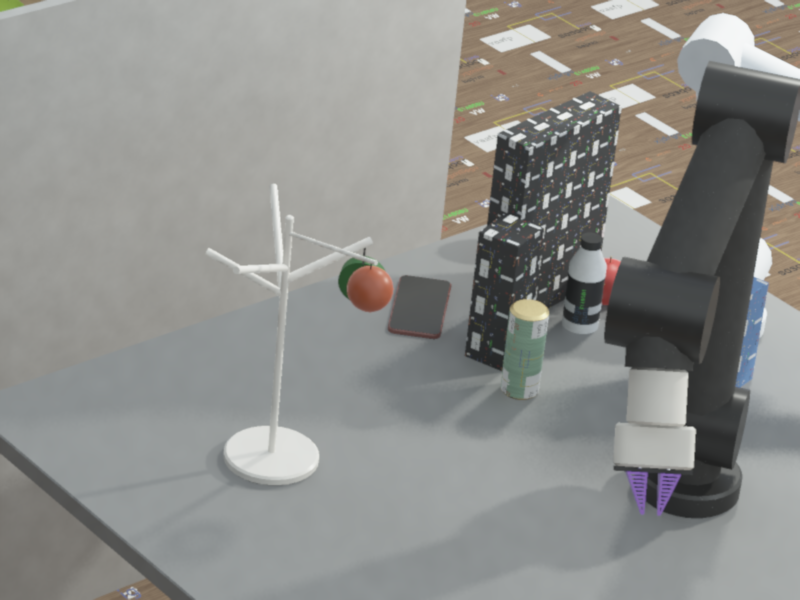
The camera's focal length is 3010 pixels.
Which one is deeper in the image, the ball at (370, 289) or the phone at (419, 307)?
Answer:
The phone
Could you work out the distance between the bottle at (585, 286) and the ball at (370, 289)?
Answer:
2.2 ft
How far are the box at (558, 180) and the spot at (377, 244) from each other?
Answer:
2.5 ft
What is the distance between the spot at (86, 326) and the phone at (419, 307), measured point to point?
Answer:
1.9 ft
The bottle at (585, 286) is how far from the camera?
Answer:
13.9 ft
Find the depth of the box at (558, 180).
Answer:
13.8 ft
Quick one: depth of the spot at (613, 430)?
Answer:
13.4 ft
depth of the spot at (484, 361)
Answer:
13.8 ft
